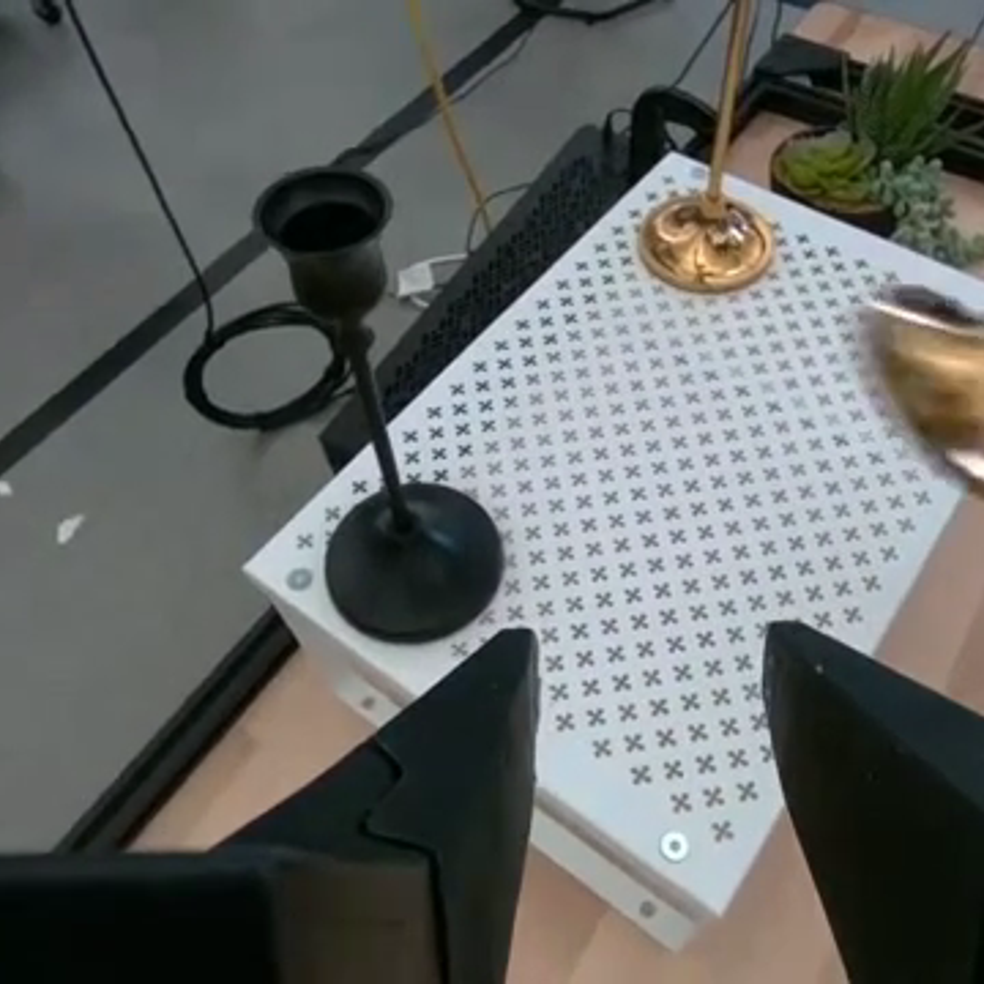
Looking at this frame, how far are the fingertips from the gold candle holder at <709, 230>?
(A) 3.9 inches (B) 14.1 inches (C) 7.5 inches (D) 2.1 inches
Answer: (B)
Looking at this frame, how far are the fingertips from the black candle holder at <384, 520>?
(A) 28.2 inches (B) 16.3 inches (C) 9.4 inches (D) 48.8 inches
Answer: (C)
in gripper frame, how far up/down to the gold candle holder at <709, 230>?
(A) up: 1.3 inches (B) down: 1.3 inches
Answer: (A)
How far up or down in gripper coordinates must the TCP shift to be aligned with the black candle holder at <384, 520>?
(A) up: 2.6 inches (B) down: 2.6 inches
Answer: (B)
